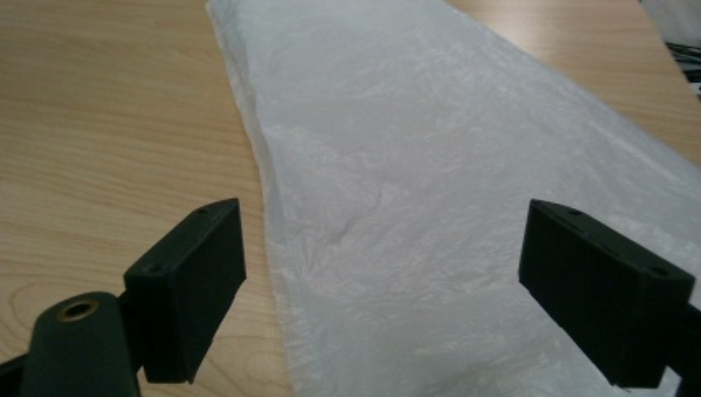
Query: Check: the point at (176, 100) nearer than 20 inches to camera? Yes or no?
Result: Yes.
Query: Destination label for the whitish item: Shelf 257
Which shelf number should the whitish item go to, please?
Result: Shelf 257
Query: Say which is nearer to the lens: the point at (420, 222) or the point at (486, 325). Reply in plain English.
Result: Should be the point at (486, 325).
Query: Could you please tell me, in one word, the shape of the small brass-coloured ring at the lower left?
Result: Round
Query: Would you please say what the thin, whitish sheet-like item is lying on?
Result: The thin, whitish sheet-like item is lying on a light brown wood-grain surface.
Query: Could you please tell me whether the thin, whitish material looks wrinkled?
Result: Yes, it looks wrinkled.
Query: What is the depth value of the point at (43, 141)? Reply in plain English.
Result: Close to 9.6 inches.
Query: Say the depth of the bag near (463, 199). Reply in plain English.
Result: Maybe 7.4 inches.
